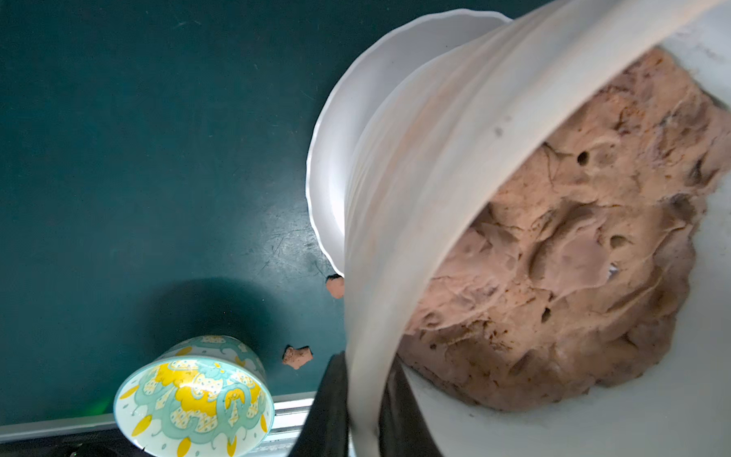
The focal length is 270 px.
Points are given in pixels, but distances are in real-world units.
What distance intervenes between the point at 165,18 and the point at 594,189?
0.25 metres

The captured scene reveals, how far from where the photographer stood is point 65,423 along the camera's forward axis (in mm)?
311

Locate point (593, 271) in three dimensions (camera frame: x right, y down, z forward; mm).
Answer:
(104, 18, 125)

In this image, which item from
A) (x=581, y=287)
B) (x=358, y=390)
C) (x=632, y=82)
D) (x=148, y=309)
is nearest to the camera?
(x=358, y=390)

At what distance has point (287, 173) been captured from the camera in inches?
8.40

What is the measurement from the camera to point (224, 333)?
27.7 centimetres

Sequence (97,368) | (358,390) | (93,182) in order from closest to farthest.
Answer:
(358,390)
(93,182)
(97,368)

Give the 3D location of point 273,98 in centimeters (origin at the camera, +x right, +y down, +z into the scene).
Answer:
(-6.5, -8.6, 19.0)

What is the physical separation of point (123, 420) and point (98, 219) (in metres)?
0.16

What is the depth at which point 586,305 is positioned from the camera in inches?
5.41

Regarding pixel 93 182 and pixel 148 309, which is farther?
pixel 148 309

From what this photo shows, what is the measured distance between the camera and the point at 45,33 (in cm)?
16.3

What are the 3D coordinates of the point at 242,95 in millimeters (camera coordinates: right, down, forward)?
(-85, -87, 187)

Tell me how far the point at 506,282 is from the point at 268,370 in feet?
0.91

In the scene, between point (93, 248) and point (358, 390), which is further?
point (93, 248)

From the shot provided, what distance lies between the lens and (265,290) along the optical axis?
260 millimetres

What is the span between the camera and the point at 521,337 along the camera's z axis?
0.461 feet

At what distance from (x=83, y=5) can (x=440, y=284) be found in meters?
0.25

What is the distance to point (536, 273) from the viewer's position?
0.12m

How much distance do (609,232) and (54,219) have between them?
361 mm

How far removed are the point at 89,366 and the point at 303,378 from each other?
0.21 m

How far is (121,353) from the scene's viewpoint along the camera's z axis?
10.85 inches

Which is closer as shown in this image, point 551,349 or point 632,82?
point 632,82
